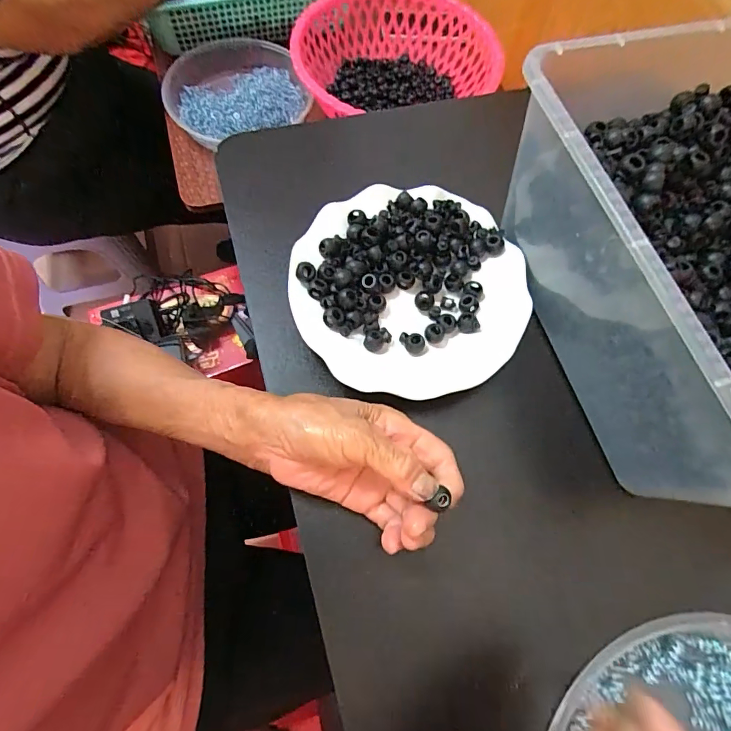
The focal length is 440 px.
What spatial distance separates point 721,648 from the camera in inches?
10.74

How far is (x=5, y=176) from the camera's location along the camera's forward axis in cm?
78.6

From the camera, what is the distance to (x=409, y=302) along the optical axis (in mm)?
356

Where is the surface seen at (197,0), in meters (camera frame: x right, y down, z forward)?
(-0.266, -0.577, 0.698)

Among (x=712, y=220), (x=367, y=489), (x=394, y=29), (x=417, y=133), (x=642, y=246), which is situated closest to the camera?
(x=642, y=246)

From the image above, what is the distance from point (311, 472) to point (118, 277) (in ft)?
3.459

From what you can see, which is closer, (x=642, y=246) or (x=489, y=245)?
(x=642, y=246)

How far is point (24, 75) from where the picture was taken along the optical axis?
2.144 ft

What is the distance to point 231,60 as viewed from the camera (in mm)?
805

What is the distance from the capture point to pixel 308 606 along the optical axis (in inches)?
20.92

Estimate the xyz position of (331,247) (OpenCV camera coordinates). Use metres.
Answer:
(-0.027, -0.094, 0.352)

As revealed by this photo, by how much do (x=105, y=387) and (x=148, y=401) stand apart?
0.039 meters

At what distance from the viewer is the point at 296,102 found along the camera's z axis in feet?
2.455

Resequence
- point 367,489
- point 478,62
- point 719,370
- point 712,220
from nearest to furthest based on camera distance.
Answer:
point 719,370 → point 367,489 → point 712,220 → point 478,62

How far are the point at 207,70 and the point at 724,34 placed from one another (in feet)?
2.673

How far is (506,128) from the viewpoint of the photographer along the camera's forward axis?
0.474m

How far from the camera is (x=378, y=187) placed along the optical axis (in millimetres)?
371

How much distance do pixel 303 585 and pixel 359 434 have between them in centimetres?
37.2

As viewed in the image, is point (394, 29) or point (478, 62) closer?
point (478, 62)

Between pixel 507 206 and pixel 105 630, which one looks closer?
pixel 105 630

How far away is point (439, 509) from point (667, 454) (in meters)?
0.135

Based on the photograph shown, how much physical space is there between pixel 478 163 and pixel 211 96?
50.2cm

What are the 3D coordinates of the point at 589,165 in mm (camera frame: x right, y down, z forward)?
(120, -107, 235)
